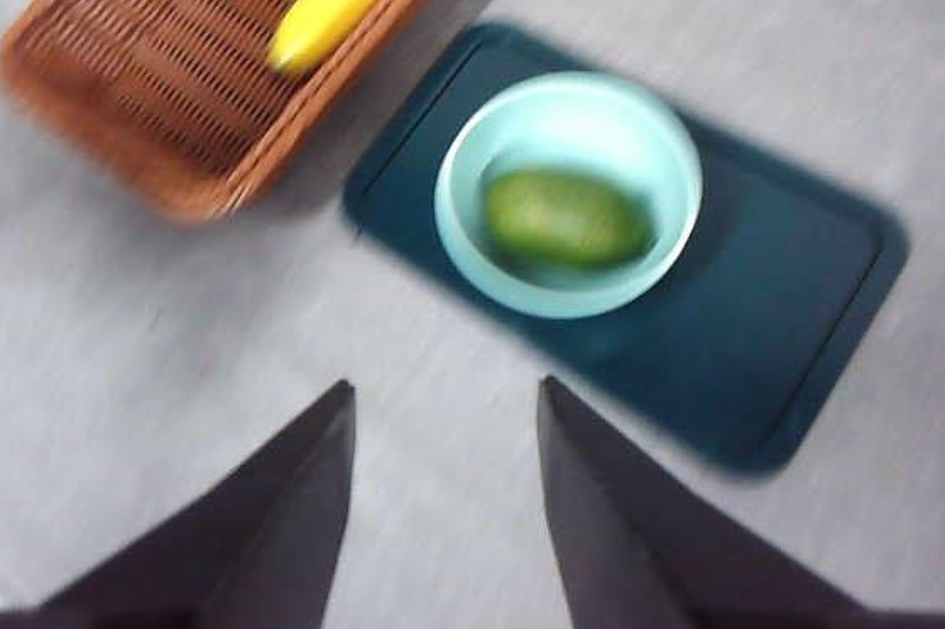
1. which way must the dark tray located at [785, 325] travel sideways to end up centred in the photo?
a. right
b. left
b
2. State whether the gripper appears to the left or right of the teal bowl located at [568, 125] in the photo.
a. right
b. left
b
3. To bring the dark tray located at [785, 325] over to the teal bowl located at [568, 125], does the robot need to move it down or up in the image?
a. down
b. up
b
